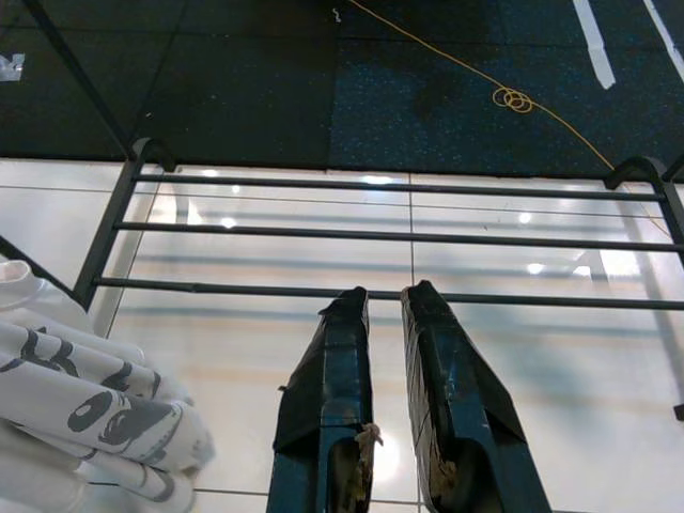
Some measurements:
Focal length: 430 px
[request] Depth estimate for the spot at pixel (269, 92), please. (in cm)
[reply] 104 cm.
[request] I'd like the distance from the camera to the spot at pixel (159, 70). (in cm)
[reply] 108 cm.
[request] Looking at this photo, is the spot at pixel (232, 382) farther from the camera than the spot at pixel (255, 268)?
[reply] No.
